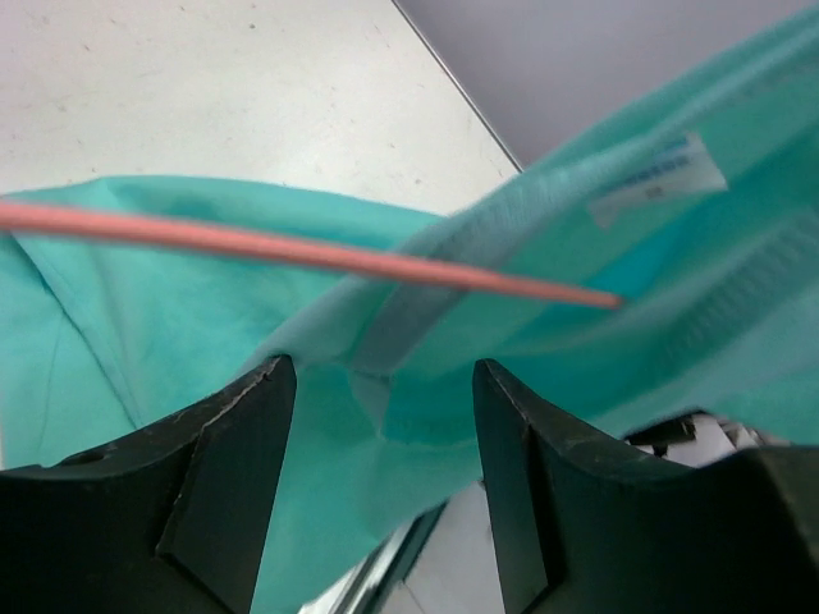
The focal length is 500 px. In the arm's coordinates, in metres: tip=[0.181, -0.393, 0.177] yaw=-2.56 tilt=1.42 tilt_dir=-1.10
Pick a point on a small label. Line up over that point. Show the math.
Small label: at (683, 169)
Spot straight below the gripper: (382, 368)
Offset right in the image ~ 0.014 m
Offset up in the image ~ 0.021 m
Image right, in the arm's axes = (cos(yaw), sin(yaw)) = (cos(-2.56), sin(-2.56)) = (-0.836, -0.549)
Image up, in the arm's axes = (-sin(yaw), cos(yaw)) = (0.549, -0.836)
Move = offset right * image right + offset up * image up = 0.014 * (-0.836, -0.549) + 0.021 * (0.549, -0.836) = (0.000, -0.025) m
Target = tip + move = (0.181, -0.393) + (0.000, -0.025) = (0.181, -0.418) m
Length of the move = sqrt(0.000**2 + (-0.025)**2) = 0.025 m
Lined up before moving (within 0.02 m)? 0.025 >= 0.02, so no
